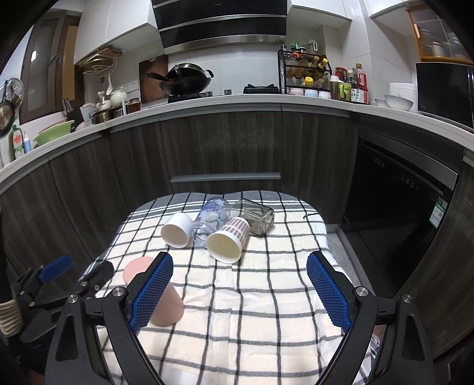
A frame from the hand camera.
[request] Guess the length of the white cup seen at (224, 243).
[reply] 9.8cm
[request] Range to the cloth?
[reply] 24.3cm
[request] What's the actual width across the white cup seen at (224, 243)?
[reply] 6.4cm
[request] If I'm looking through this camera, how far away is the white cup seen at (224, 243)?
[reply] 34.8cm
